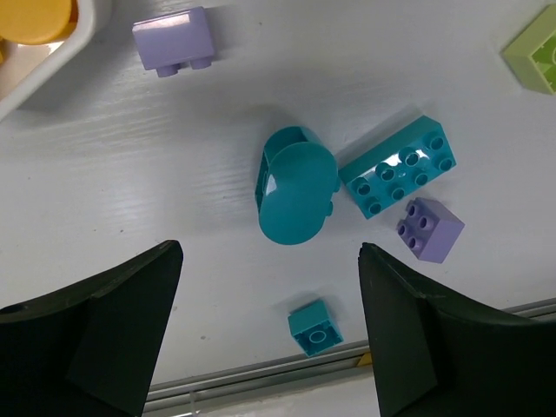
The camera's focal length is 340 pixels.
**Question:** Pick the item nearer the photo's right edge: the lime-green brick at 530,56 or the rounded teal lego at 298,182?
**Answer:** The lime-green brick

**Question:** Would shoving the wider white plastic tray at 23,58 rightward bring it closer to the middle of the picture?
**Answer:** Yes

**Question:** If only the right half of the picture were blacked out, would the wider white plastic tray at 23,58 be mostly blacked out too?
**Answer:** No

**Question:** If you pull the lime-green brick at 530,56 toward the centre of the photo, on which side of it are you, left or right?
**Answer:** Left

